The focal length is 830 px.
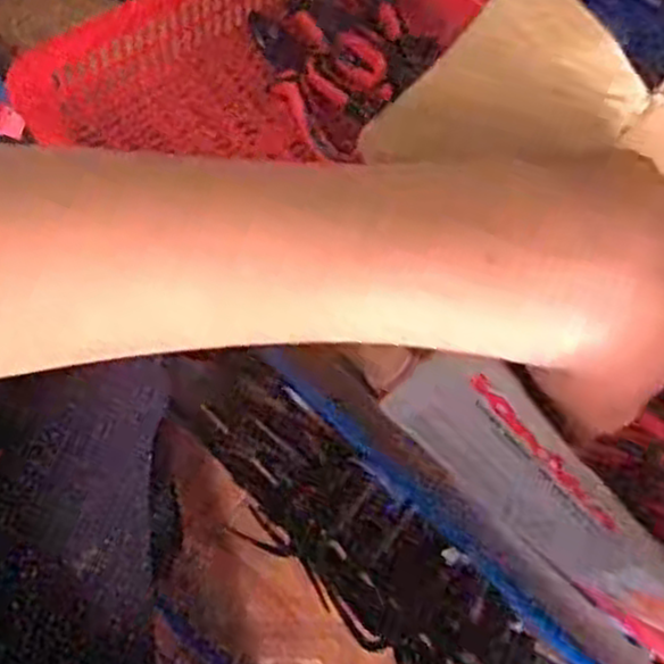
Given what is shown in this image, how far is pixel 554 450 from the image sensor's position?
0.324 meters

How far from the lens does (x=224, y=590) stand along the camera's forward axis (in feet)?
3.648

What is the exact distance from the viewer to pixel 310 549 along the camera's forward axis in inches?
38.77

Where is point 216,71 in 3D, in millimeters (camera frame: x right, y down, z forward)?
(-79, -179, 549)

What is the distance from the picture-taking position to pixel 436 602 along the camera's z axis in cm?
97.7

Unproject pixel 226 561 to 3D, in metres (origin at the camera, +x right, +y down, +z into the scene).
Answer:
(-0.143, 0.283, 1.107)

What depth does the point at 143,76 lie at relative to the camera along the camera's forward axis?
51.3 centimetres

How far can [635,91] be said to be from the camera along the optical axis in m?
0.355

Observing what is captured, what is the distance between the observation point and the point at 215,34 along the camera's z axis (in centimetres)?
53.1

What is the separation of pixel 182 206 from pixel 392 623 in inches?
30.26

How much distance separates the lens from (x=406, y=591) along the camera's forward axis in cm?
98.2

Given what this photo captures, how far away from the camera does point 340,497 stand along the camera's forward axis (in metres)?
0.991

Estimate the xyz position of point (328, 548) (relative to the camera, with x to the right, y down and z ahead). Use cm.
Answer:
(-1.5, 23.1, 98.7)
